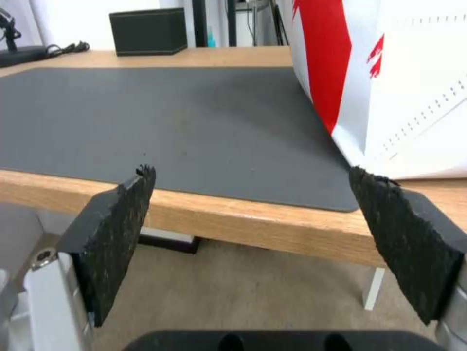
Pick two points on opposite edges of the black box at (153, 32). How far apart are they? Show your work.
True size ~ 23.0 cm
Opposite edges: (113, 35), (185, 30)
Size in the image = sqrt((185 - 113)**2 + (35 - 30)**2) = 72 px
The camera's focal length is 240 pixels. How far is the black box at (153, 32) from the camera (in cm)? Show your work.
Depth = focal length * true size / size in the image = 240 * 23.0 / 72 = 76.7 cm
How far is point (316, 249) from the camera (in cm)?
21.7
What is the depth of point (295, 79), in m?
0.48
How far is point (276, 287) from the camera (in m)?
1.13
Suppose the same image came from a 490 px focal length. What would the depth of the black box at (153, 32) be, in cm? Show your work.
Depth = focal length * true size / size in the image = 490 * 23.0 / 72 = 156.5 cm
